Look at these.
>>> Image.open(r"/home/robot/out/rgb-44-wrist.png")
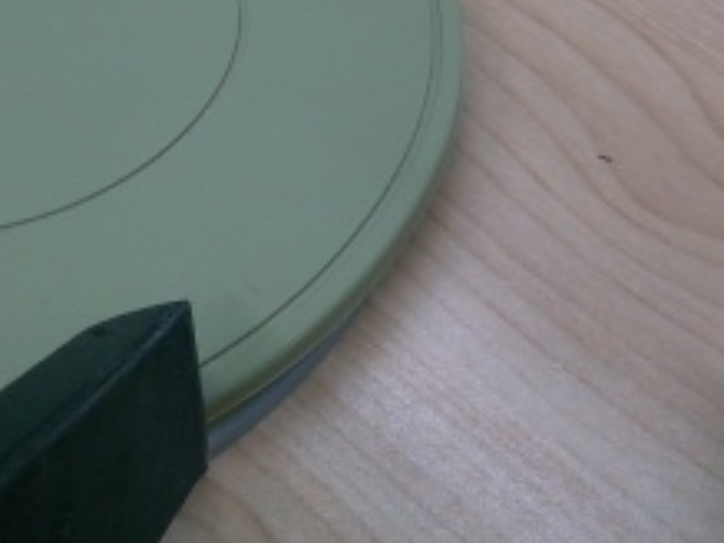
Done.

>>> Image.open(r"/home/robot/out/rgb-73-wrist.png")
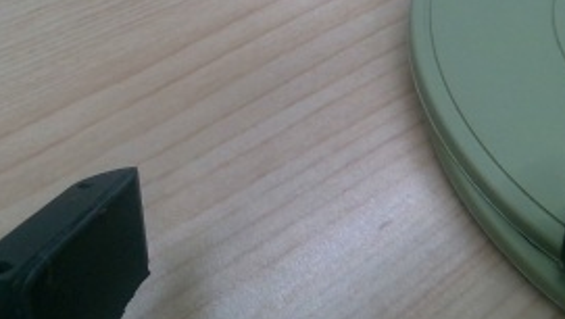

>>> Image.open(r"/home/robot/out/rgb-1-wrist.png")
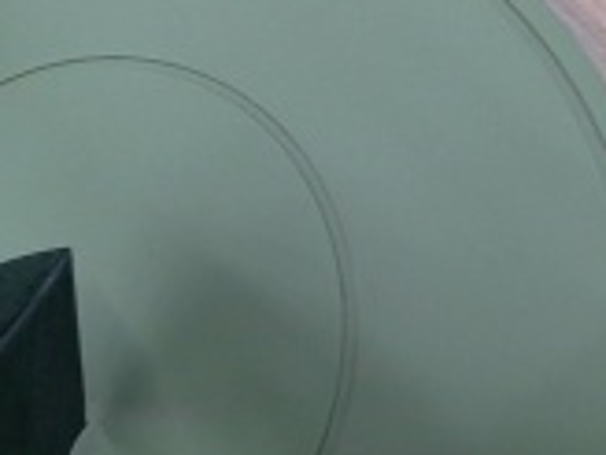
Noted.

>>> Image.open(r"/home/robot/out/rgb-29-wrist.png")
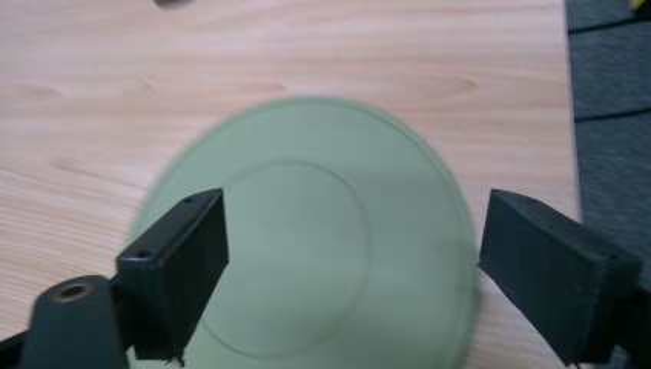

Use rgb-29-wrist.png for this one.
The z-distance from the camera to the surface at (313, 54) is 191 millimeters.
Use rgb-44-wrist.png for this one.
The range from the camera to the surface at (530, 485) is 104 millimeters.
